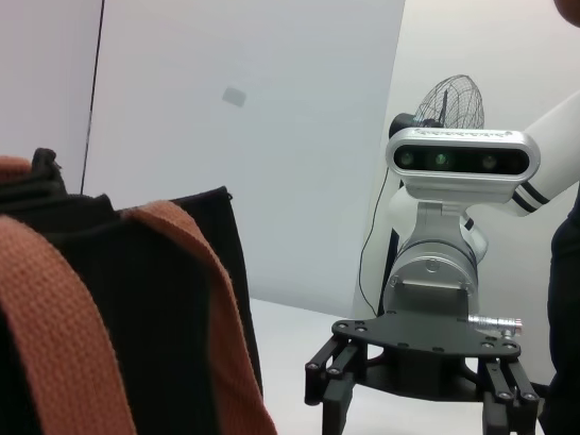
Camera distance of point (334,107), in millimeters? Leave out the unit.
826
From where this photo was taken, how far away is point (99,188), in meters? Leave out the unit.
0.904
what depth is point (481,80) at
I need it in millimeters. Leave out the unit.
2129
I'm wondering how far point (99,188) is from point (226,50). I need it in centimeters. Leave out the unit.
26.3
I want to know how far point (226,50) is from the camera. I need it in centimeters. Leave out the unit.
84.2
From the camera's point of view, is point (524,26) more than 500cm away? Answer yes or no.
No.
